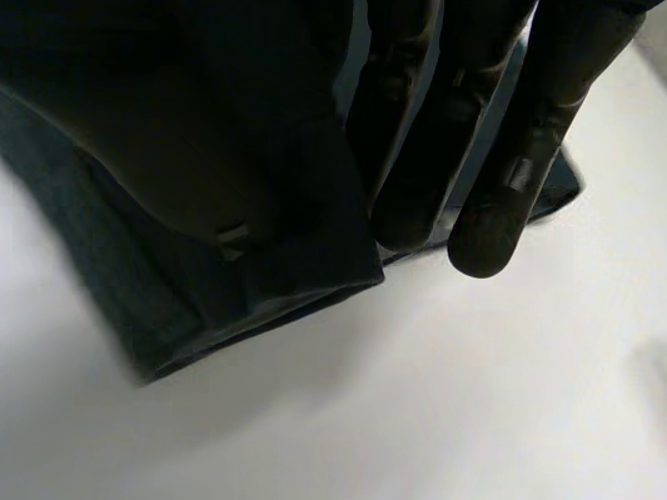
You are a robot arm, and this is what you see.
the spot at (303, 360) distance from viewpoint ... 0.20m.
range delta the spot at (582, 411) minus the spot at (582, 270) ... -0.06m.
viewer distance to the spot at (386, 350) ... 0.22m.
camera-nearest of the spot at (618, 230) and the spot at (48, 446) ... The spot at (48, 446).
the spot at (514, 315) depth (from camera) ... 0.28m.
